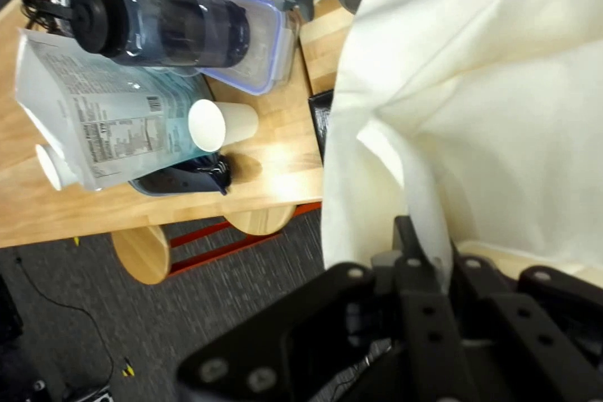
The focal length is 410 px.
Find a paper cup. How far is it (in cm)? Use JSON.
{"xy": [223, 122], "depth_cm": 64.0}
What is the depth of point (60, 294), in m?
4.08
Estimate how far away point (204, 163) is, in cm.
79.3
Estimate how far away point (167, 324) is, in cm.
319.7
